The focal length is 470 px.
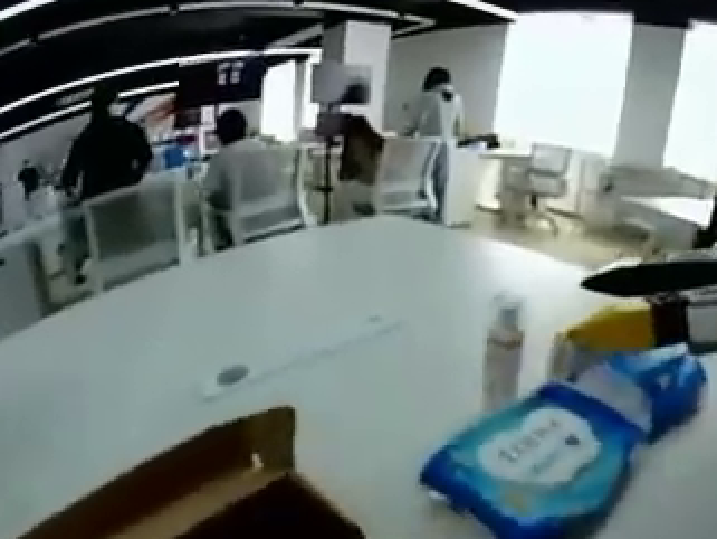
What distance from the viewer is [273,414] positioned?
0.966 feet

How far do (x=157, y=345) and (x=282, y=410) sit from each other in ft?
1.47

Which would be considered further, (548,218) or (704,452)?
(548,218)

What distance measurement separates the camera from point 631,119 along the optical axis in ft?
13.52

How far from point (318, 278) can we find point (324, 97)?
10.368 ft

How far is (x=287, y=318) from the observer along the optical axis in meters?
0.69

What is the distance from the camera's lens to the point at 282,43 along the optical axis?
6.57 metres

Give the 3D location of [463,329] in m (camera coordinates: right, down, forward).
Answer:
(0.142, 0.081, 0.621)

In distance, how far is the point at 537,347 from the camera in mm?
565

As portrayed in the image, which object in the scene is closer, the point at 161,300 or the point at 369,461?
the point at 369,461

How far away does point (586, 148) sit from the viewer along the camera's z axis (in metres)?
4.50

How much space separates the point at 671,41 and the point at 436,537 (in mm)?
5145

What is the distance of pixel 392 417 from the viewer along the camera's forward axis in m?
0.44

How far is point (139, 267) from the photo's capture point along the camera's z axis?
2.03 m

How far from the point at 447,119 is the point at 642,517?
11.695ft

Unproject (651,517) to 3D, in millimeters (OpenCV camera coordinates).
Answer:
(226, 189, 278)

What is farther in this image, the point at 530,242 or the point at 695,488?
the point at 530,242
